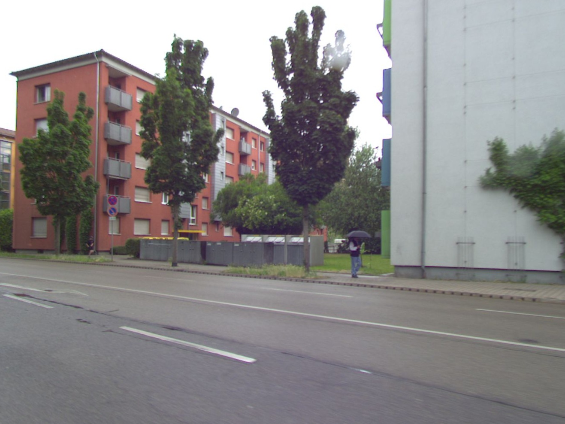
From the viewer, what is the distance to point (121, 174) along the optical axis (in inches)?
1334

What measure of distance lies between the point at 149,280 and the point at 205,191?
23.3ft

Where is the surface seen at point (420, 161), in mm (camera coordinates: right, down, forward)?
(5134, -1825, 16064)

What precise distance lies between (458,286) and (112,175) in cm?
2753

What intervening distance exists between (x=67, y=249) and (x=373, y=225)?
27558 mm

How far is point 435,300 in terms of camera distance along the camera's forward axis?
10792mm

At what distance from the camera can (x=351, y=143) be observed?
16.9 meters

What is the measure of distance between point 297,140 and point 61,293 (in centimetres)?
910

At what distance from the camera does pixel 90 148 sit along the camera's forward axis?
29.1 metres

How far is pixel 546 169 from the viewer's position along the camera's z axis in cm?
1421

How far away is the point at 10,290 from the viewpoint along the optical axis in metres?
12.7

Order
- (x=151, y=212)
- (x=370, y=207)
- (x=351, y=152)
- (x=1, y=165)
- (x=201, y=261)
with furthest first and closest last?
(x=1, y=165)
(x=370, y=207)
(x=151, y=212)
(x=201, y=261)
(x=351, y=152)

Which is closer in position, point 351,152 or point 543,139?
point 543,139

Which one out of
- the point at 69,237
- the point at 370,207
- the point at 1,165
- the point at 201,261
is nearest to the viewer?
the point at 201,261

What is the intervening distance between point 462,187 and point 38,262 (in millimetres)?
26870

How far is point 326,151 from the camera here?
15027mm

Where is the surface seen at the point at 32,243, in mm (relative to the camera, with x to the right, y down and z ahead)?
(-20844, 2522, 35401)

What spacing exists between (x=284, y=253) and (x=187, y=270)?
18.0 ft

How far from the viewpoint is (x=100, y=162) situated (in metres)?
32.7

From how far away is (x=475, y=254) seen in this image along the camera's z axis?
1507 centimetres

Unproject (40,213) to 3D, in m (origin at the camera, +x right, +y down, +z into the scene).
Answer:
(-16.26, 0.14, 28.55)

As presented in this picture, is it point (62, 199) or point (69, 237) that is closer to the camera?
point (62, 199)

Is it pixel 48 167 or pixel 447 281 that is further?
pixel 48 167
